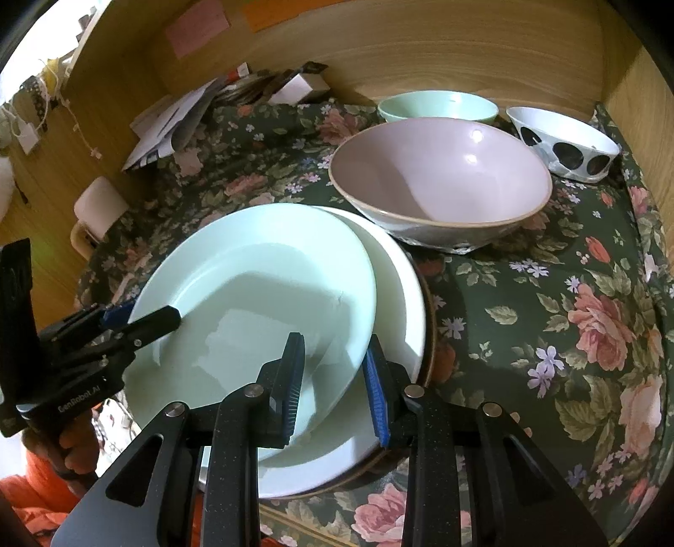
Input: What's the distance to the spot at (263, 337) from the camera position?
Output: Roughly 14.9 cm.
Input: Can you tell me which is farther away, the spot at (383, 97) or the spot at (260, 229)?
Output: The spot at (383, 97), I'd say.
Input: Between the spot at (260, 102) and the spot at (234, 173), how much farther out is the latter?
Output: Around 5.3 cm deeper.
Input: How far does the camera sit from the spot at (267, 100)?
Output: About 29.7 cm.
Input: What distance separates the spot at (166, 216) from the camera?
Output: Its depth is about 37.3 cm.
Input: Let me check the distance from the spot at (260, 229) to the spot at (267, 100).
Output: Around 24.4 cm.
